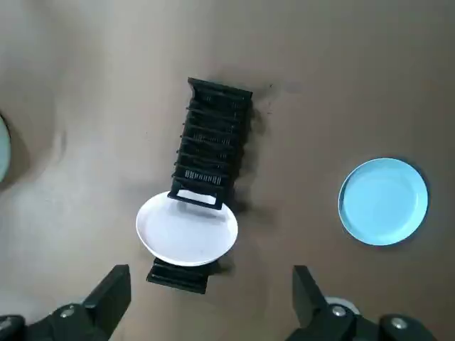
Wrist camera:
Suppose a toy car drives from the blue plate at (382, 199) straight to the photo's left side. Does it have to cross the middle of the photo?
Yes
If this photo were printed as a transparency, would the blue plate at (382, 199) appear on the right or left when viewed face-down?
Left
